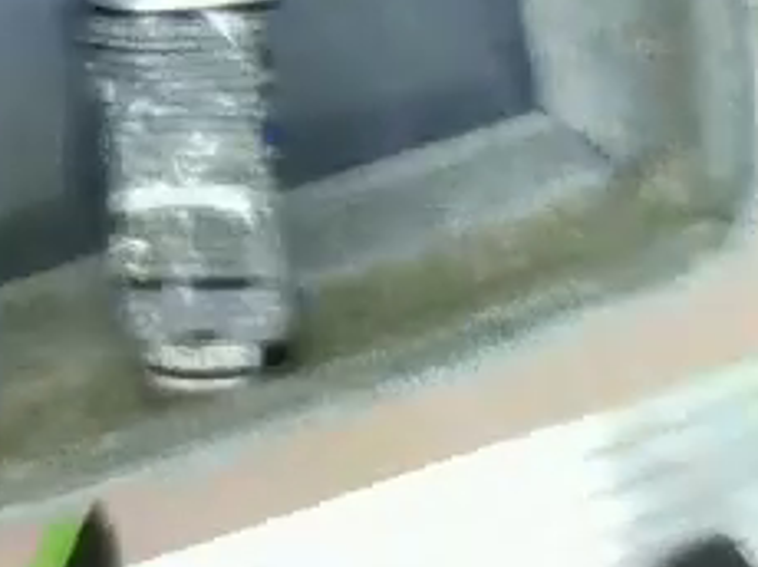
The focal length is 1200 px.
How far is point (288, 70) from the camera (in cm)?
34.9
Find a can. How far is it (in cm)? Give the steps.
Pixel: (179, 34)
Edge pixels: (105, 179), (270, 173)
Apparent span = √((270 - 105)² + (179 - 173)²) = 165 px
Physical span ≈ 4.4 cm
Depth = focal length · physical span / apparent span = 1200 · 4.4 / 165 = 32.0 cm
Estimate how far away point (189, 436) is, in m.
0.312
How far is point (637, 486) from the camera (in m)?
0.646
